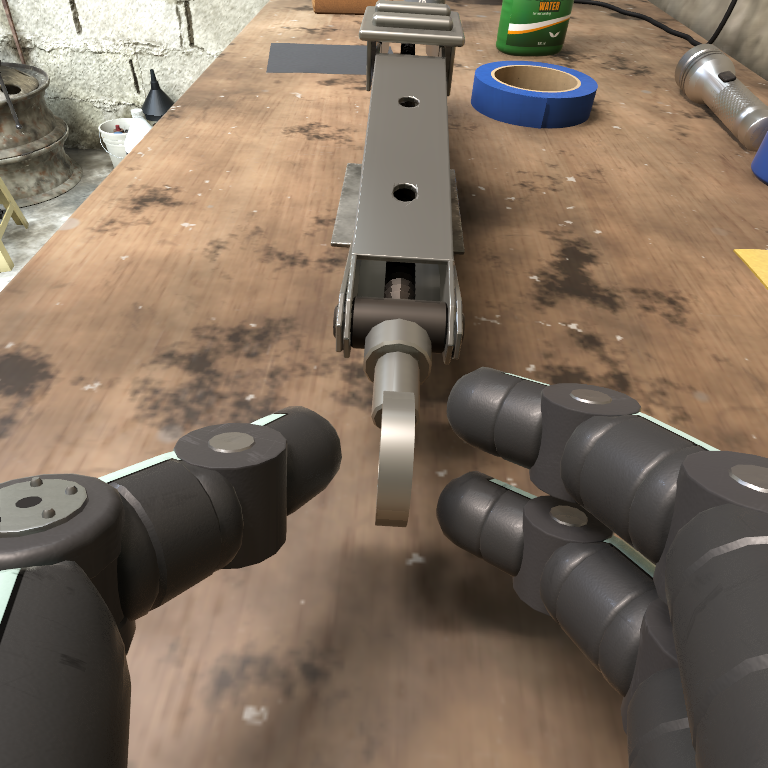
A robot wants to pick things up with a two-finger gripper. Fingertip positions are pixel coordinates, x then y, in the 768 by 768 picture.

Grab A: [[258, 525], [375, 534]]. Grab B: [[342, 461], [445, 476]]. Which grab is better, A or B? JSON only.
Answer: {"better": "B", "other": "finger_hits_object"}

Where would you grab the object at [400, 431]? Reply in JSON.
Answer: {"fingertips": [[337, 493], [447, 498]]}

